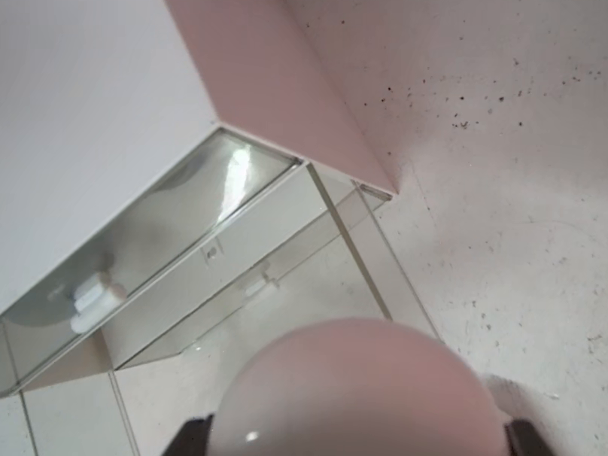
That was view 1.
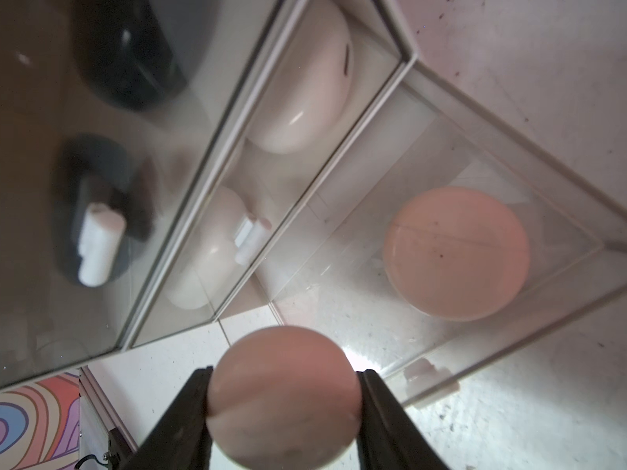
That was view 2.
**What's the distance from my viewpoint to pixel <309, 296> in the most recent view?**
172 mm from the camera.

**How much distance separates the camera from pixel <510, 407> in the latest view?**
117 mm.

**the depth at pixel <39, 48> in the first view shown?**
I'd say 160 mm.

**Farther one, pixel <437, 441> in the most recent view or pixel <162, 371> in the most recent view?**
Pixel <162, 371> in the most recent view lies farther out.

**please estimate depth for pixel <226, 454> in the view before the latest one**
Around 89 mm.

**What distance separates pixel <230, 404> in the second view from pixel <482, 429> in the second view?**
Somewhere around 114 mm.

